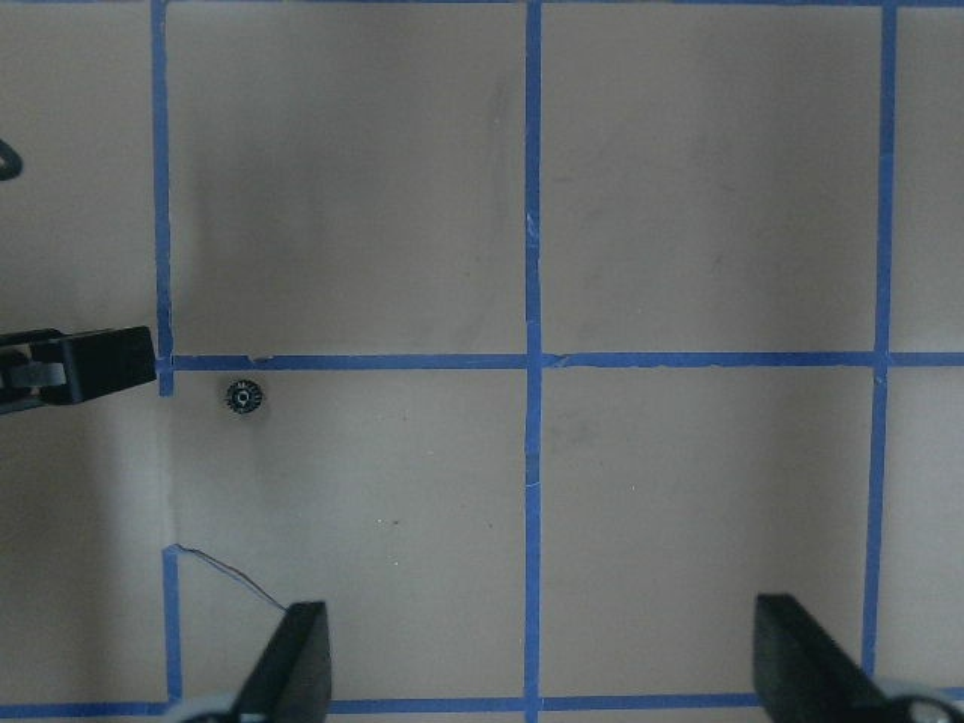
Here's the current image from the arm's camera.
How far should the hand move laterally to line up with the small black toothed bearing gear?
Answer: left by 173 millimetres
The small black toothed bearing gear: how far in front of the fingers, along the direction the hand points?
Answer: 306 millimetres
